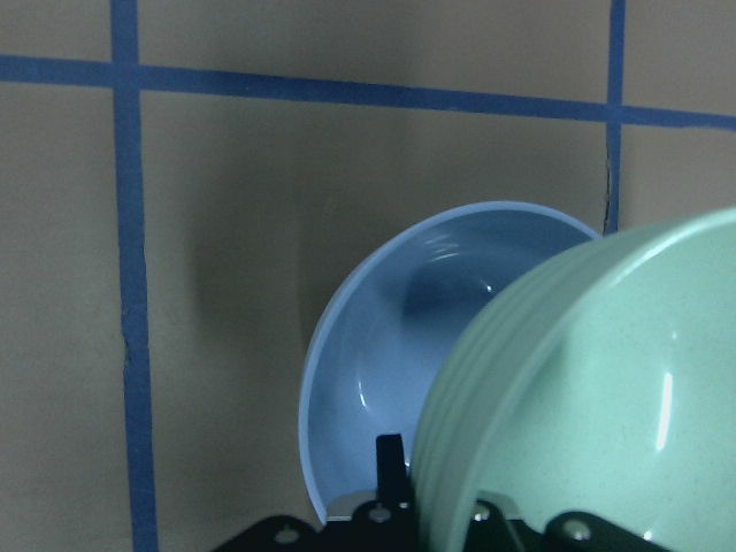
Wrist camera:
Using depth, how far is the blue bowl near <391, 357> from the green bowl near <598, 391>?
A: 0.327 m
B: 0.109 m
C: 0.189 m
Answer:
B
I'd like the distance from the camera to the green bowl near <598, 391>.
A: 0.178 m
B: 0.053 m
C: 0.029 m
D: 0.097 m
Answer:
A
From the camera, how far is the blue bowl near <391, 357>?
A: 0.187 m
B: 0.265 m
C: 0.376 m
Answer:
B
In this picture, how far from the camera is the spot at <306, 332>?
A: 0.261 m
B: 0.079 m
C: 0.143 m
Answer:
A
Where along the depth axis is the spot at <222, 445>, counting from the camera?
A: 0.144 m
B: 0.256 m
Answer:
B
